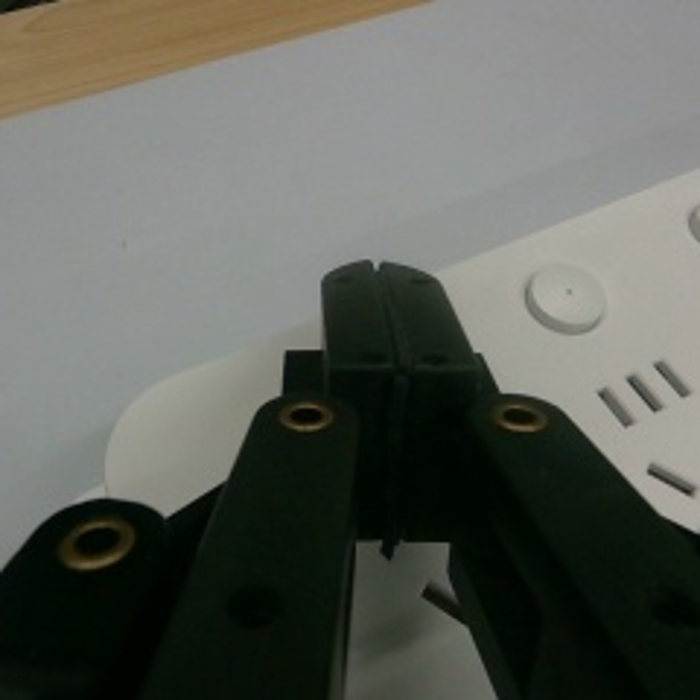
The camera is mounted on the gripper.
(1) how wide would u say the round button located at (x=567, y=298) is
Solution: 1.5 centimetres.
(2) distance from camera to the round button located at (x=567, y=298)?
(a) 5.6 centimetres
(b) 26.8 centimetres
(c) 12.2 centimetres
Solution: c
